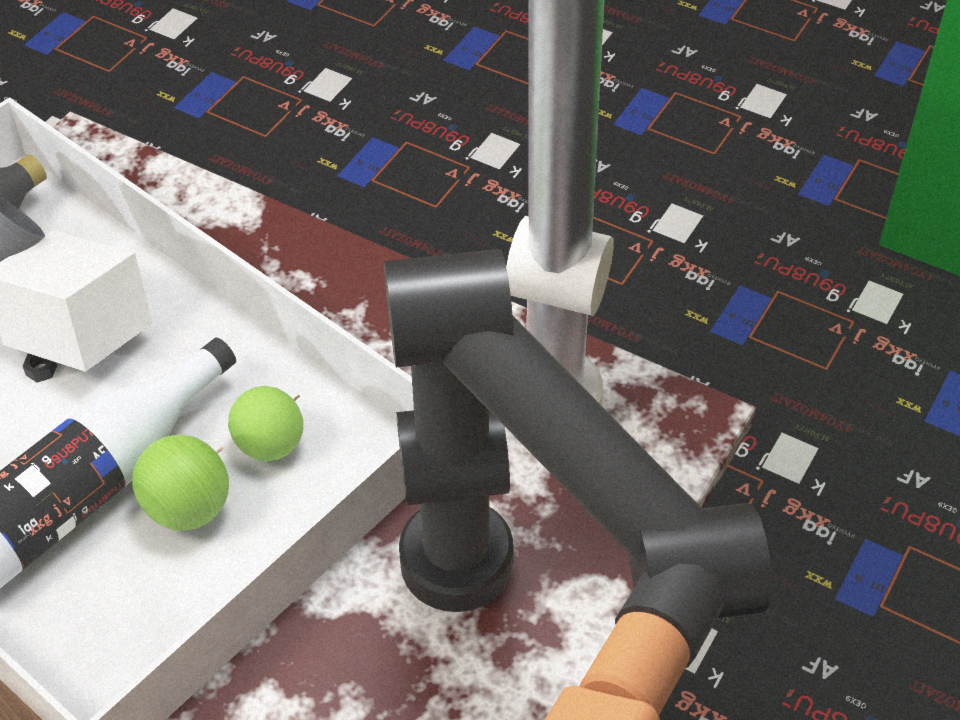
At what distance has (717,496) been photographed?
206.2 centimetres

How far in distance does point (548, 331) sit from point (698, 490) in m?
0.20

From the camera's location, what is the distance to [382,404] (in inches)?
54.42

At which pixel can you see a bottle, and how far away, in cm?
(92, 457), 127.4 cm

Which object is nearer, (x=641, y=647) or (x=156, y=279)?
(x=641, y=647)

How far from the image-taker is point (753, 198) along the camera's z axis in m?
2.42

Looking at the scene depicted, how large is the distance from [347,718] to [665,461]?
0.36 metres

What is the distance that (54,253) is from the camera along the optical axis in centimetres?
139.4

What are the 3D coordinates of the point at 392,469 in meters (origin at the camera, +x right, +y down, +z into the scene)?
(-0.073, 0.092, 1.282)

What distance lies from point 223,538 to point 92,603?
11.9cm

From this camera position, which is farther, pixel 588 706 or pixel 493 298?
pixel 493 298

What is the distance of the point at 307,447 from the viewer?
1.36 metres

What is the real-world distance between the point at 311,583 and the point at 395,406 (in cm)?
18.3

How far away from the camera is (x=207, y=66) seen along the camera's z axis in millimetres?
2633

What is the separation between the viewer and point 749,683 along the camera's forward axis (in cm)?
188.6

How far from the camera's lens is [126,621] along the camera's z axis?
4.111ft

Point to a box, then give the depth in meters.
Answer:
(71, 300), 1.330 meters

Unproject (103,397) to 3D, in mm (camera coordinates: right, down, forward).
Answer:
(-321, 32, 1308)

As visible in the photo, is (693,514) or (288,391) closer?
(693,514)
